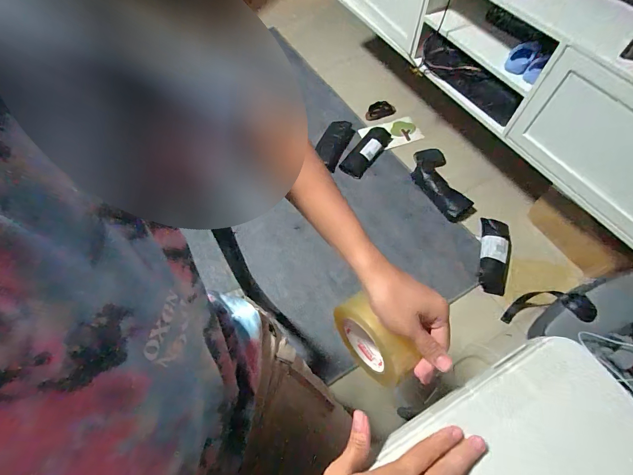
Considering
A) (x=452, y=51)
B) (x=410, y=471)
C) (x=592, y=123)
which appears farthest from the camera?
(x=452, y=51)

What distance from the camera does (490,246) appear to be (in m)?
1.218

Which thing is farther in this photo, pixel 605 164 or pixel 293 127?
pixel 605 164

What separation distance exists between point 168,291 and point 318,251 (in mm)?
931

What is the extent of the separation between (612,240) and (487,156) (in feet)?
1.730

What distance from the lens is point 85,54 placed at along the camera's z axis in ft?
0.993

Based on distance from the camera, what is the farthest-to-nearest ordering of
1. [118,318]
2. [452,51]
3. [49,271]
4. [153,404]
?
[452,51]
[153,404]
[118,318]
[49,271]

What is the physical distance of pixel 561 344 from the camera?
362mm

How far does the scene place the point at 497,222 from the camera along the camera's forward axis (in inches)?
50.12

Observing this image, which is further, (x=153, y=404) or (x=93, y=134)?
(x=93, y=134)

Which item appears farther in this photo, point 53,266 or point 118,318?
point 118,318

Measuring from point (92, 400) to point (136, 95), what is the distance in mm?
286

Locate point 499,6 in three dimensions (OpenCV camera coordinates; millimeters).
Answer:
(566, -715, 999)

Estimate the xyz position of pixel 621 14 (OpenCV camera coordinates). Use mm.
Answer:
(831, -607, 876)

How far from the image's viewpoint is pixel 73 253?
0.613ft

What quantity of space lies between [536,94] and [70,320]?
1222 mm

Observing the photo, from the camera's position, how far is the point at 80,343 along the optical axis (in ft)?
0.642

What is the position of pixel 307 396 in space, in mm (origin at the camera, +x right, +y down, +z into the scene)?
(-14, 257, 522)

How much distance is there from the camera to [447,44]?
113.0cm

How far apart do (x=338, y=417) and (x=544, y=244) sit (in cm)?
116.5

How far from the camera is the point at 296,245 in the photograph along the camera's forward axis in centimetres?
119.7

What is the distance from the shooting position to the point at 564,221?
3.982ft

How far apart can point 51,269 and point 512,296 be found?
4.111 feet
